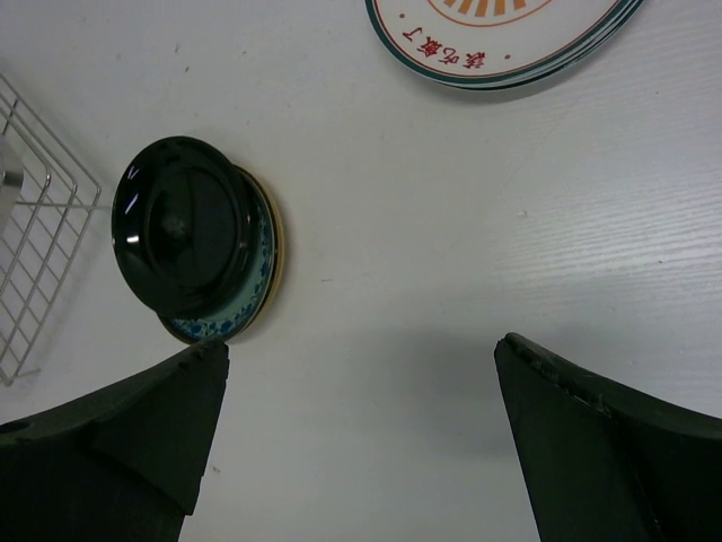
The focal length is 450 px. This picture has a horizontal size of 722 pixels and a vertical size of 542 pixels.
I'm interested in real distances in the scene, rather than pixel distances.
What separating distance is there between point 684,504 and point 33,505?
92 millimetres

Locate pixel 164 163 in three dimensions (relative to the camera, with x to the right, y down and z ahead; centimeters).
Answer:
(-17.0, -9.3, 36.9)

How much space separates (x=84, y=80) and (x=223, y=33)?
20.8 cm

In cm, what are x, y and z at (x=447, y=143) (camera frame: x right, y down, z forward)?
(5.5, -8.8, 30.1)

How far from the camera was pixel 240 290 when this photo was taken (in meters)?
0.35

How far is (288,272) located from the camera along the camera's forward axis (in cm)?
36.0

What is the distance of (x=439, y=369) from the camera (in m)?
0.30

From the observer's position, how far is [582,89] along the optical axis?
263 mm

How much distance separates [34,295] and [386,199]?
471mm

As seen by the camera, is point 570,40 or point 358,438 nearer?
point 570,40

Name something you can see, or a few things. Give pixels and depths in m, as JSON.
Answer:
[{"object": "rack", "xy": [34, 226], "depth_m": 0.530}]

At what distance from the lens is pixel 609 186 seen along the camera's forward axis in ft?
0.84

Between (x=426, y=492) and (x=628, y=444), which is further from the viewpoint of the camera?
(x=426, y=492)

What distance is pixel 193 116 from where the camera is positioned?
16.16 inches

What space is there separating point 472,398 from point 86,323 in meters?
0.42

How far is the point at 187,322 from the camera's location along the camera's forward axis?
377mm

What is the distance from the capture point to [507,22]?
267 mm

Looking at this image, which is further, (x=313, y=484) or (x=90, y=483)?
(x=313, y=484)
